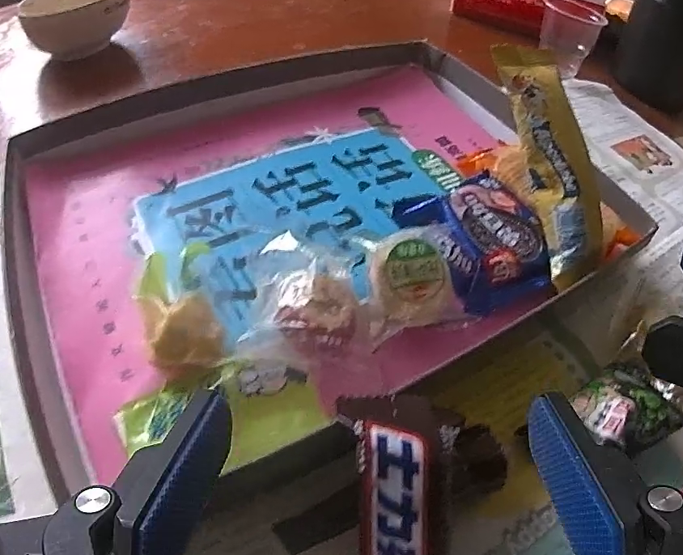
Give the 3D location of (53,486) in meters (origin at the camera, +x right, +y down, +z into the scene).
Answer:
(-0.090, 0.064, 0.126)

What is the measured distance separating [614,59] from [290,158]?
0.407 meters

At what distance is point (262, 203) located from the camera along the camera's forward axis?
0.846 ft

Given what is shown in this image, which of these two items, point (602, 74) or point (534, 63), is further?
point (602, 74)

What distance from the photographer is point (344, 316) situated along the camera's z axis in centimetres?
18.4

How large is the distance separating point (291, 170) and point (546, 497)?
21.1 centimetres

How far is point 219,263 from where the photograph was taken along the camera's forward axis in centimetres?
23.0

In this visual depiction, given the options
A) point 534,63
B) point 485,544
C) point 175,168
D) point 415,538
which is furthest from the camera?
point 175,168

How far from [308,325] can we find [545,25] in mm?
402

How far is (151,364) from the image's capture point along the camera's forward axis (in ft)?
0.586

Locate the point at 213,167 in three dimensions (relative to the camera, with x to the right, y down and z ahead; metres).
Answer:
(-0.074, -0.062, 0.274)

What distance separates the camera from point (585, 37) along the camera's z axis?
39.2 cm

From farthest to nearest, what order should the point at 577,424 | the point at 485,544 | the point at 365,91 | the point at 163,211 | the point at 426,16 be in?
the point at 426,16 > the point at 365,91 > the point at 163,211 > the point at 485,544 > the point at 577,424

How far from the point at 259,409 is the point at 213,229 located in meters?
0.108

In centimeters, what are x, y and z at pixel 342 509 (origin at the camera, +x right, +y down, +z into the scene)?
(-0.1, 8.5, 17.1)

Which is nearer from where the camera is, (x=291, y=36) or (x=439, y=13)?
(x=291, y=36)

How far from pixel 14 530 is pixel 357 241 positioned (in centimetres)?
16.4

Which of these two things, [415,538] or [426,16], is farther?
[426,16]

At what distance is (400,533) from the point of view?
5.40 inches

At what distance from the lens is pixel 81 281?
213 millimetres

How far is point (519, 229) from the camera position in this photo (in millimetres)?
231

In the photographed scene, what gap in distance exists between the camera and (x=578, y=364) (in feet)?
0.721

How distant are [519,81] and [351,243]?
105 millimetres
